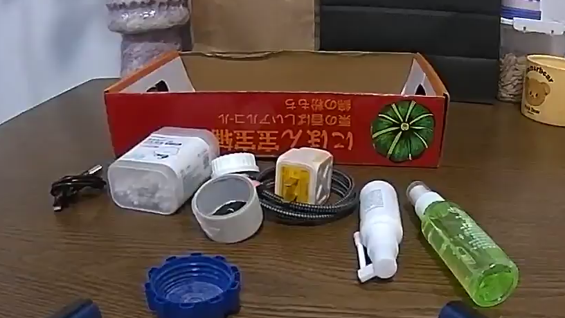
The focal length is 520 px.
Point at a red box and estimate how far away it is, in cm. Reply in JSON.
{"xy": [364, 106], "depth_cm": 46.6}
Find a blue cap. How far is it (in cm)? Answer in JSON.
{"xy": [191, 290], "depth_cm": 29.7}
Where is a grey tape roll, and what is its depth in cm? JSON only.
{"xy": [233, 194], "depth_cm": 38.5}
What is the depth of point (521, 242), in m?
0.353
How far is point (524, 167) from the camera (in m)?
0.482
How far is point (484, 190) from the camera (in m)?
0.437
